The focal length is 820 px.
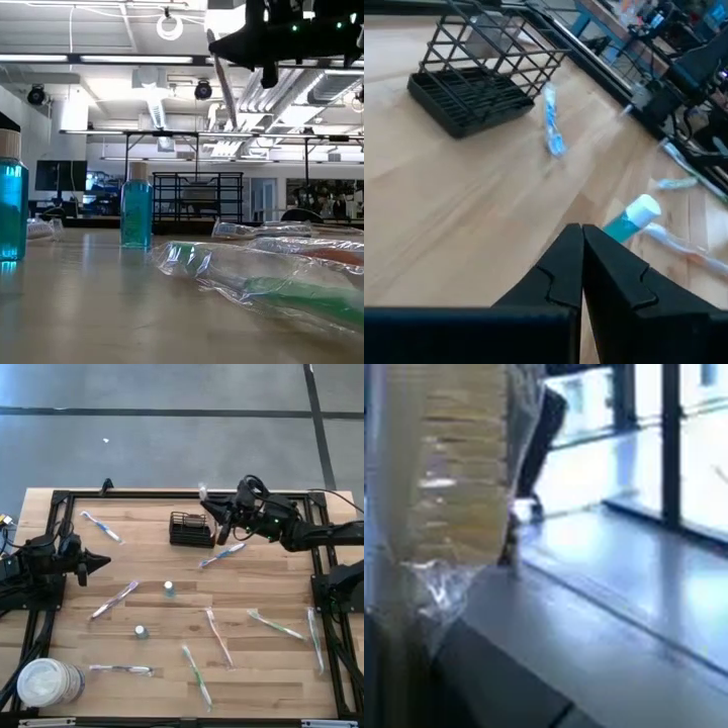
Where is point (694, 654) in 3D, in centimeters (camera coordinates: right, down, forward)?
(40.3, 30.8, 258.3)

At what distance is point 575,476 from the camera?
4.014 metres

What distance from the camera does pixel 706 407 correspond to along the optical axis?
197.02 inches

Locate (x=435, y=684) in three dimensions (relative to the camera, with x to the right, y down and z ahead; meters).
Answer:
(-0.011, 0.014, 0.085)

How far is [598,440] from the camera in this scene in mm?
4444

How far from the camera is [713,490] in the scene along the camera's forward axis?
3823 millimetres

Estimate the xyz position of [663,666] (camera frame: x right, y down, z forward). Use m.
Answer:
(0.311, 0.338, 2.509)

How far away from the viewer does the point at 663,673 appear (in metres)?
2.480

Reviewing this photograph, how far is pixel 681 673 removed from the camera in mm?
2481

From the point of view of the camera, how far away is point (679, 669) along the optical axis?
8.186ft

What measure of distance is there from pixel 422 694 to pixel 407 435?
29 millimetres

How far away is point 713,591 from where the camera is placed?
2.957 metres

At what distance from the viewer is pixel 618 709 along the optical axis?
2.314m
